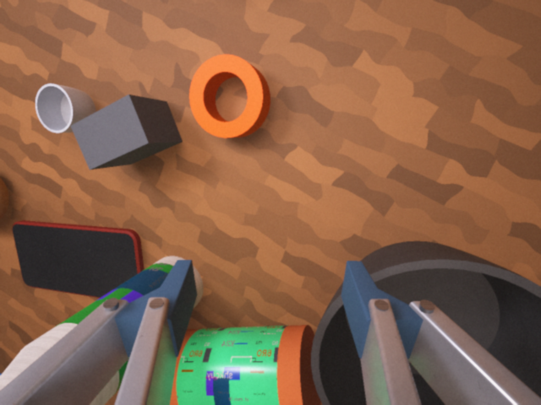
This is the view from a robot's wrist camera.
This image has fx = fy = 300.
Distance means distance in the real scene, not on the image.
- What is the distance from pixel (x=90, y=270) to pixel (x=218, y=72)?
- 219mm
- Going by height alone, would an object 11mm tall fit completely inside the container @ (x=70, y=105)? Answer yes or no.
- yes
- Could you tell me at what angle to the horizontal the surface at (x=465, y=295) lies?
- 0 deg
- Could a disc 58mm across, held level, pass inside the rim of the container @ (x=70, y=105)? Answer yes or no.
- no
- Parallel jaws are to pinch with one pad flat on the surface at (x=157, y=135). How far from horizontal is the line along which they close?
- 0 deg
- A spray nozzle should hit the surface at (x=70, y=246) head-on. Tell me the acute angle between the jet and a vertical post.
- 0 deg
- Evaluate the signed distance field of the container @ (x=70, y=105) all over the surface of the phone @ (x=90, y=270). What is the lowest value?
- 84mm
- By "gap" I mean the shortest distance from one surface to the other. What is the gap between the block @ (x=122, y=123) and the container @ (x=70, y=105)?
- 19mm
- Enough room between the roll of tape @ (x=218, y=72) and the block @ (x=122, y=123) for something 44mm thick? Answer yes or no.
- no
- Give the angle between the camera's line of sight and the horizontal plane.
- 70 deg
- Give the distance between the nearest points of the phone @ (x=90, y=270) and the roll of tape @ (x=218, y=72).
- 119mm
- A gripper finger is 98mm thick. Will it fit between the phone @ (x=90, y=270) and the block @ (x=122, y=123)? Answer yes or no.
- no
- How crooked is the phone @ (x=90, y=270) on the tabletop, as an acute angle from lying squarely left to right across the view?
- 1 deg
